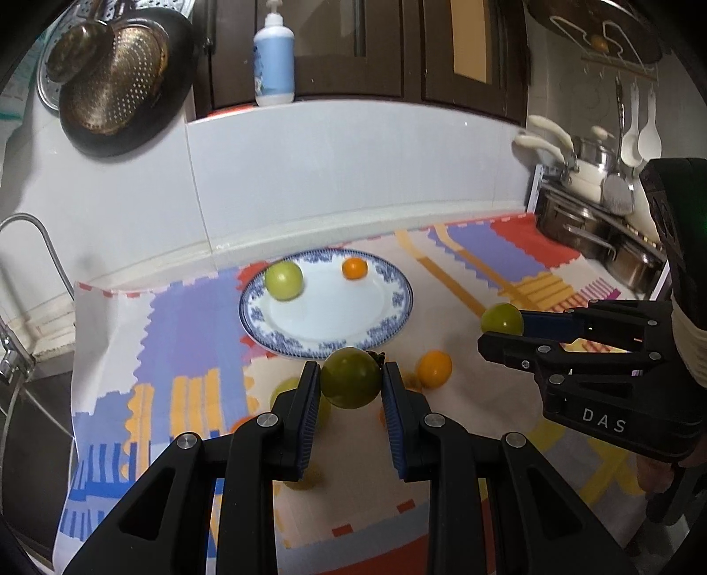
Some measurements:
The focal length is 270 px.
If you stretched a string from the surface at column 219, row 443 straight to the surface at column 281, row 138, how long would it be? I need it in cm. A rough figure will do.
38
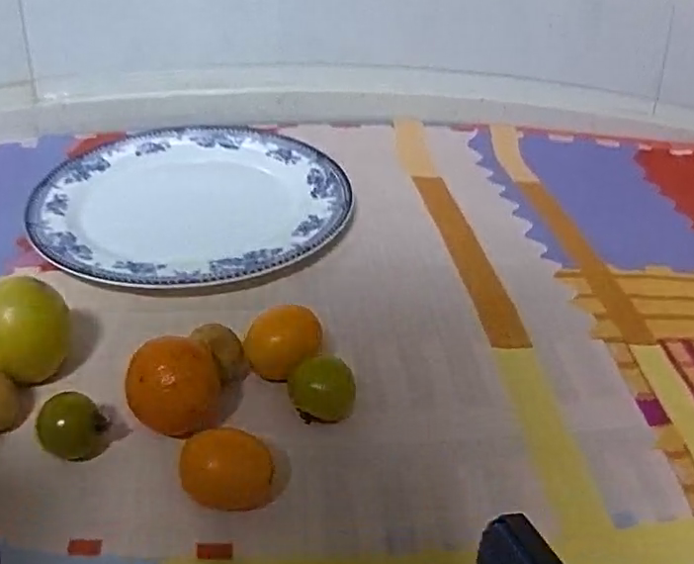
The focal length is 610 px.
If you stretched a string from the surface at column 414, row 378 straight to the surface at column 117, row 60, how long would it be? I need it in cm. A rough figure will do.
37
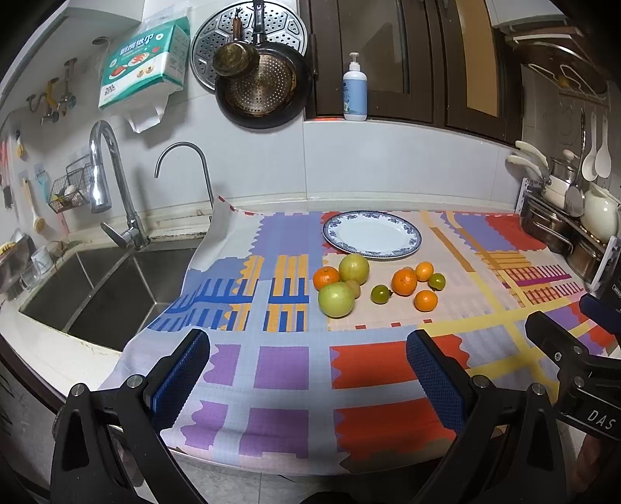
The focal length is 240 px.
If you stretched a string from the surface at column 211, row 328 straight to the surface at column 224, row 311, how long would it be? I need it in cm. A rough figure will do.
4
